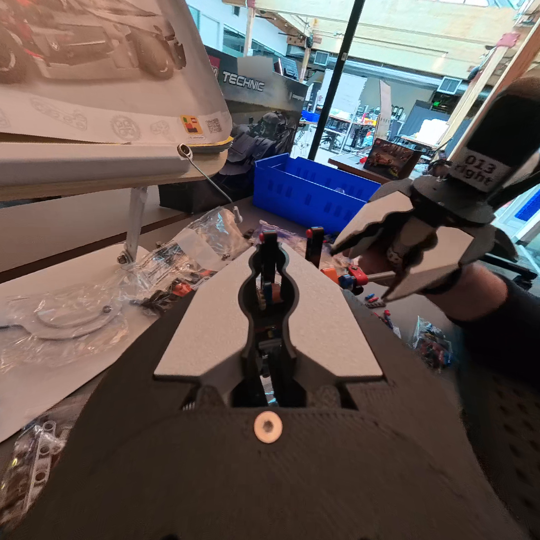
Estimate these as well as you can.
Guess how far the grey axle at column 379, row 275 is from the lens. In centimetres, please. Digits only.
15.8

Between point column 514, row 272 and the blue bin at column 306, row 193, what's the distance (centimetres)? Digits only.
46.2

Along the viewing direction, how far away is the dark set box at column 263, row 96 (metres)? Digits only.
0.469

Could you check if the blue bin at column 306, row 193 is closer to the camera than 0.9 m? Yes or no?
yes

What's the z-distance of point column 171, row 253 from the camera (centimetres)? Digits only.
31.2

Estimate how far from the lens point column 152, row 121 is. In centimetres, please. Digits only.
18.1

